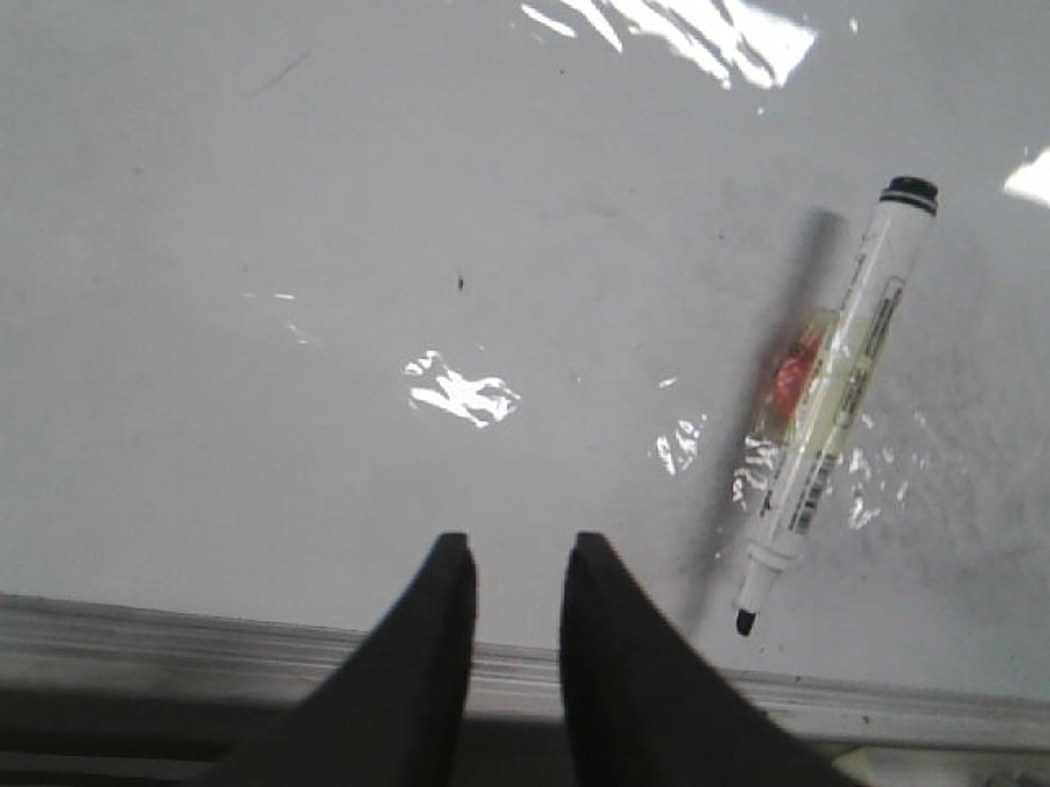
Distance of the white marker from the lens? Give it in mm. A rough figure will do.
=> 236
